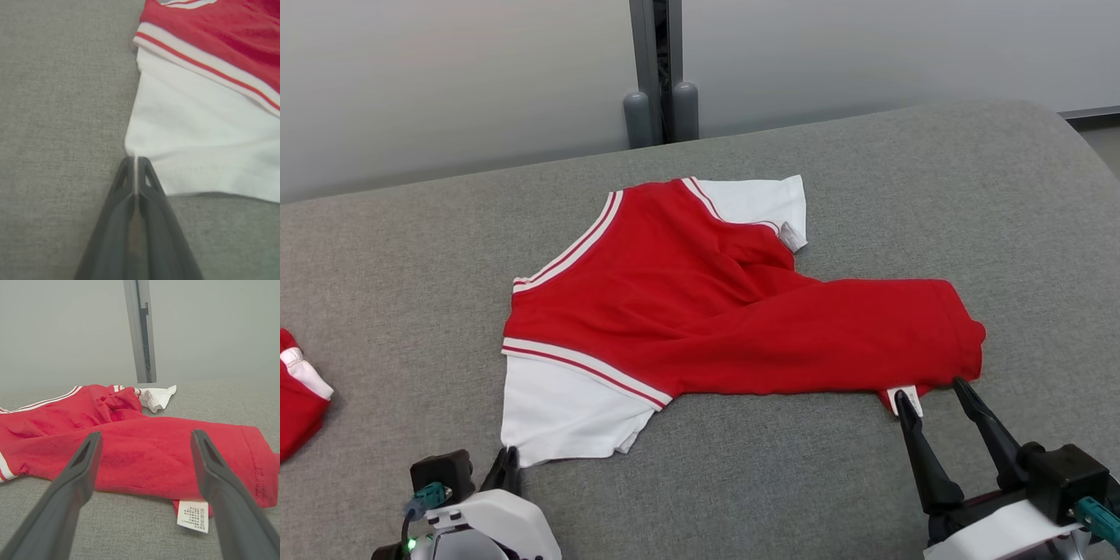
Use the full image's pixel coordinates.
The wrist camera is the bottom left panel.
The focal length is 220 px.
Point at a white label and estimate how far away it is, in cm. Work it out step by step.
Pixel: (193, 516)
Edges: (176, 516), (208, 517)
Span in the image = √((208 − 176)² + (517 − 516)²) = 32 px
Actual span ≈ 2.6 cm
Depth = focal length × actual span / span in the image = 220 × 2.6 / 32 = 17.9 cm
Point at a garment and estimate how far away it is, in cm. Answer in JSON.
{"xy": [134, 439], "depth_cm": 24.0}
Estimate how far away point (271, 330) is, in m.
0.64
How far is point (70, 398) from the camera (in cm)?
39.5
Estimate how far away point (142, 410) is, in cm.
35.3
